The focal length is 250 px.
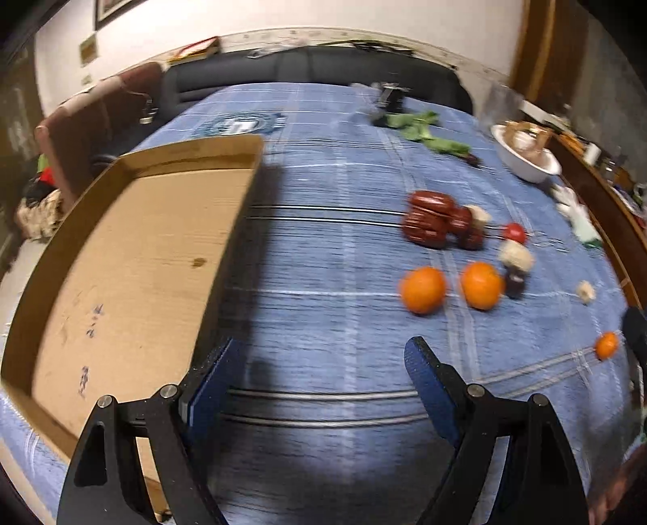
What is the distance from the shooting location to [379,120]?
1.137ft

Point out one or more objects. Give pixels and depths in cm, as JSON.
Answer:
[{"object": "red tomato", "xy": [514, 232], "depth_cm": 18.8}, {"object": "empty cardboard tray", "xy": [134, 259], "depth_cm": 16.5}]

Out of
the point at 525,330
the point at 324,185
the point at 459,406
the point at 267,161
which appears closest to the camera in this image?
the point at 459,406

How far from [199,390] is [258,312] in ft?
0.281

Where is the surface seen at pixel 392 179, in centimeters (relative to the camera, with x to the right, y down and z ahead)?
(7.5, -9.8, 24.6)

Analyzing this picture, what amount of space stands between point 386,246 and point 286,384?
12.6 cm

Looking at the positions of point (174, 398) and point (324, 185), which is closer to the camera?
point (174, 398)

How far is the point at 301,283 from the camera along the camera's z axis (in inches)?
6.57

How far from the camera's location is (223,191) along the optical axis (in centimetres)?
22.2

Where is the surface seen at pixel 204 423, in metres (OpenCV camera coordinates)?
(-0.038, 0.049, 0.062)

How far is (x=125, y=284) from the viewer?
14.9 centimetres

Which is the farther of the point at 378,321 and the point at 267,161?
the point at 267,161

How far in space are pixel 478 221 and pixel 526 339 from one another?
0.115 meters

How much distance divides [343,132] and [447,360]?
326 millimetres

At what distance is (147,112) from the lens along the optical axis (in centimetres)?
101.4

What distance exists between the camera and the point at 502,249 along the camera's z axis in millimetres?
202

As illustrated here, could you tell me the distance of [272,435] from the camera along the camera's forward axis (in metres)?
0.107

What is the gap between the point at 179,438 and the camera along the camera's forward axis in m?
0.047
